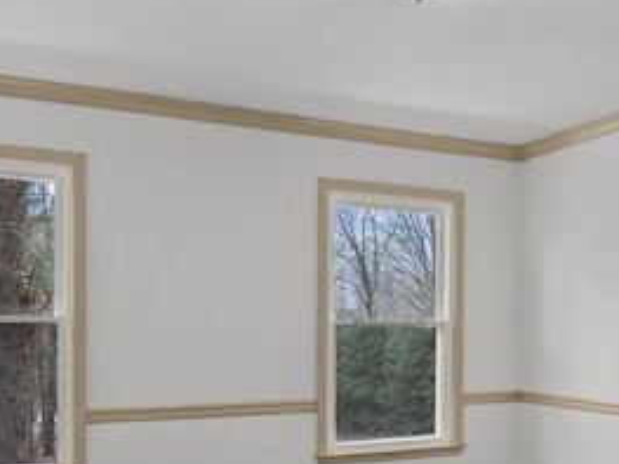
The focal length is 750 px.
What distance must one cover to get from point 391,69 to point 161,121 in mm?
1340

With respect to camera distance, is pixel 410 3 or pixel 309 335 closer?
pixel 410 3

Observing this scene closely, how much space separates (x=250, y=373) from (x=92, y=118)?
1.67 meters

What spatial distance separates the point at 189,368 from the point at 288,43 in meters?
1.86

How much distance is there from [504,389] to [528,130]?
177 centimetres

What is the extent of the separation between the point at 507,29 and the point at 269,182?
172 cm

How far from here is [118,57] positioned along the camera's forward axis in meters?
3.80

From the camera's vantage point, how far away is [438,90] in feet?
14.0

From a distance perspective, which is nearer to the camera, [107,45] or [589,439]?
[107,45]

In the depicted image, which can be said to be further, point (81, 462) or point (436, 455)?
point (436, 455)

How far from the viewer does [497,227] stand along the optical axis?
17.5 ft

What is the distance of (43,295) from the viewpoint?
4052mm

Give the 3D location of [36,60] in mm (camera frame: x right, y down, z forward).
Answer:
(-1317, -810, 3818)

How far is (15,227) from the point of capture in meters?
4.05

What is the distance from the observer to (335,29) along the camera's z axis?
3.47 metres

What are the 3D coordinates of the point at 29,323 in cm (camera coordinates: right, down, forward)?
(-149, 50, 399)

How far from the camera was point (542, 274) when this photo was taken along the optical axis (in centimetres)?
517

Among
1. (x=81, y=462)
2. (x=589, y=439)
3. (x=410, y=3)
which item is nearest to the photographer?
(x=410, y=3)

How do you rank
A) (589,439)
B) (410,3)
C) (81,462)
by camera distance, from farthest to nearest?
(589,439) → (81,462) → (410,3)

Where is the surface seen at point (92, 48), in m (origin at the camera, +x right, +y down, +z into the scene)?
(-1.00, -0.83, 3.68)

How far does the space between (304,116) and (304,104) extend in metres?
0.21

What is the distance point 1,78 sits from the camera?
158 inches

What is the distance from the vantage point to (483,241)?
5.27 meters
